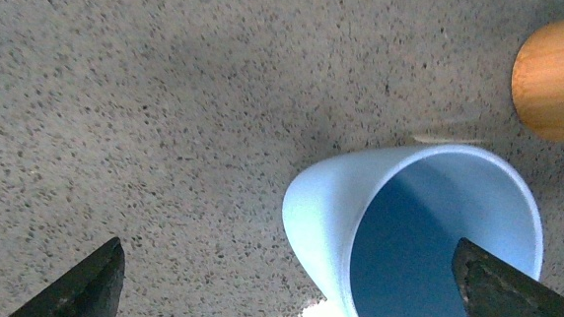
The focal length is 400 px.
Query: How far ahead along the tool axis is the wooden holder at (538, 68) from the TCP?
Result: Close to 16.0 cm.
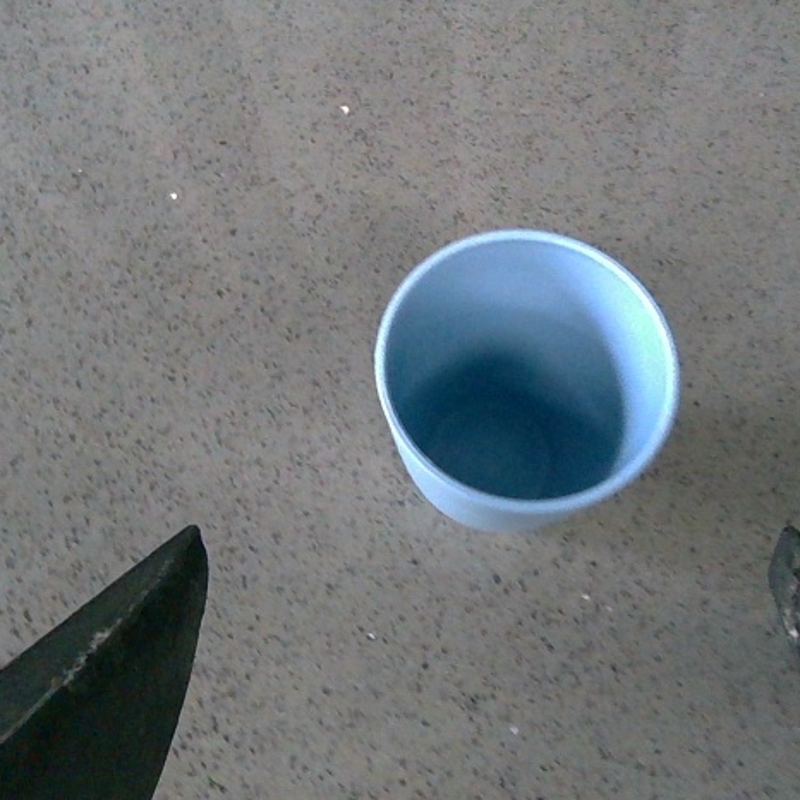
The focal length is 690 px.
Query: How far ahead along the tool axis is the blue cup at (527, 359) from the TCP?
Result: Close to 14.9 cm.
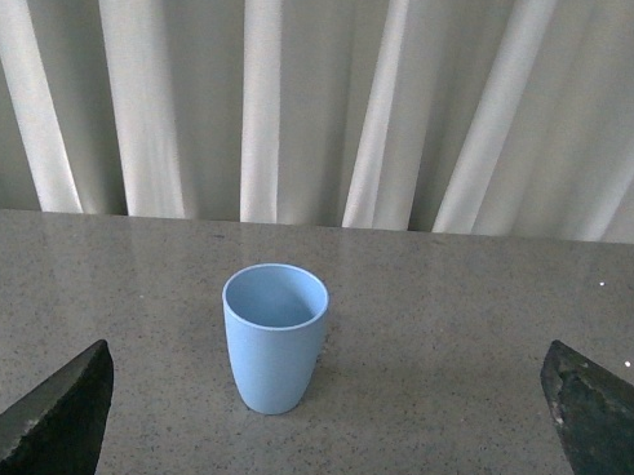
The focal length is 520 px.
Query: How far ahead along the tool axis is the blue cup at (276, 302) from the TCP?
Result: Close to 27.2 cm.
